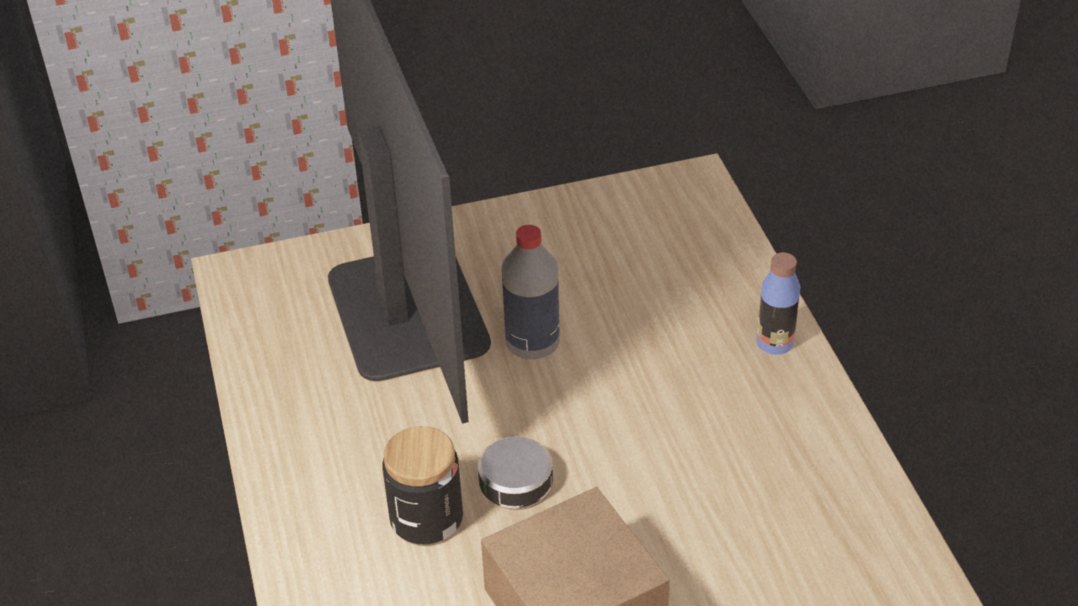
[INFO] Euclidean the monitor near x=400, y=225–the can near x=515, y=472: 0.33 metres
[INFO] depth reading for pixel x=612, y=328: 2.05 metres
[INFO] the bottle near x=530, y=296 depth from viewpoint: 1.94 metres
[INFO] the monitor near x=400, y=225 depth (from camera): 1.93 metres
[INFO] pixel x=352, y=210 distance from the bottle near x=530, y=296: 1.07 metres
